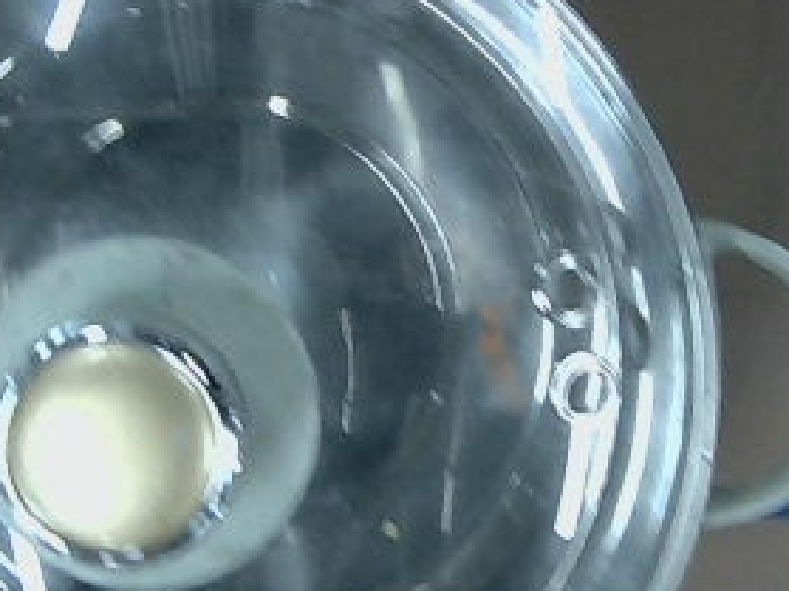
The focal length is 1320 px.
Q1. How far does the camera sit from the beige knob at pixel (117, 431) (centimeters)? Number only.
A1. 23.3

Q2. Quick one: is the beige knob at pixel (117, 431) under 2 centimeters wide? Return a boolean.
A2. False

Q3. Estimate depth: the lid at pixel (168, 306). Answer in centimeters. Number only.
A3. 25.3

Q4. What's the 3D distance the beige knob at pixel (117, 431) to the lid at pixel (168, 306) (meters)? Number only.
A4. 0.030

